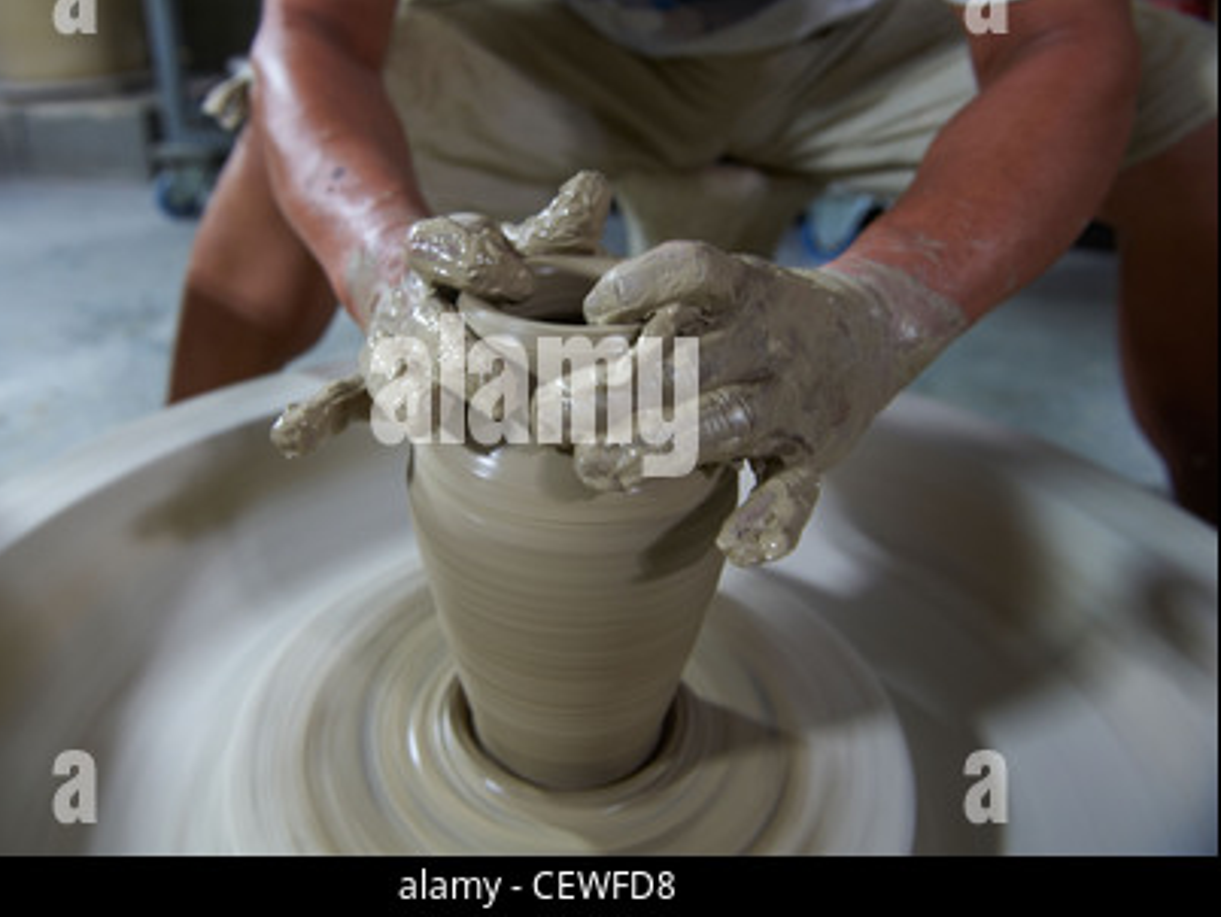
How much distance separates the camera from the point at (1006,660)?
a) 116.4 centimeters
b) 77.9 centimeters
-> b
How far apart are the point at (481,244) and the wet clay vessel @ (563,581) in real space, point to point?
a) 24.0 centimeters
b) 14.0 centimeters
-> b
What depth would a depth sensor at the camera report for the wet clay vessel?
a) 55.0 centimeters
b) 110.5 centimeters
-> a
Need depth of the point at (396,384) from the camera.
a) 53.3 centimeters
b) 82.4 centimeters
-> a
